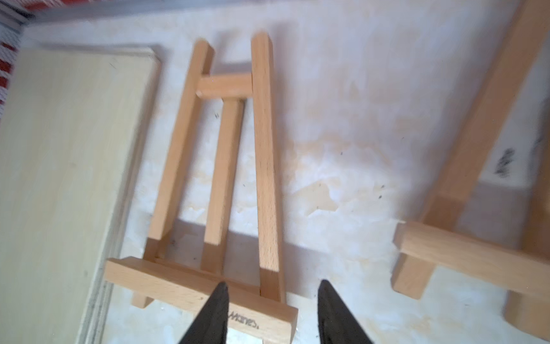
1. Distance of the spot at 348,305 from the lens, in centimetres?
about 18.6 centimetres
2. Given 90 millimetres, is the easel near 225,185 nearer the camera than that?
no
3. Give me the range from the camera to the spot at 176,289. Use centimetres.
about 18.2 centimetres
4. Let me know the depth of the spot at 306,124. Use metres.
about 0.218 metres
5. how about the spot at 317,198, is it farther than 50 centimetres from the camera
no
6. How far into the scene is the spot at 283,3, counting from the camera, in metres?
about 0.245 metres
